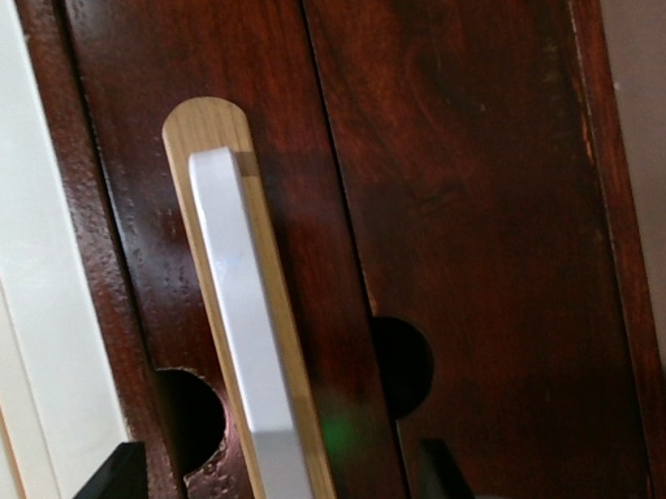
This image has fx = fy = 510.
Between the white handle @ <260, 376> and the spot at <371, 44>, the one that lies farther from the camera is the spot at <371, 44>.
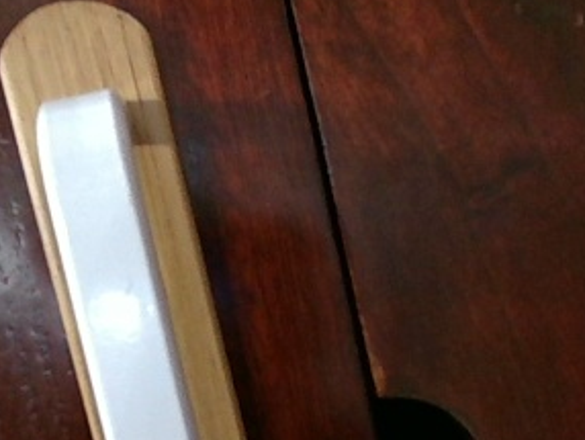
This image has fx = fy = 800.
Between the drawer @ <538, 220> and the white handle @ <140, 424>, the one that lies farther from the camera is the drawer.
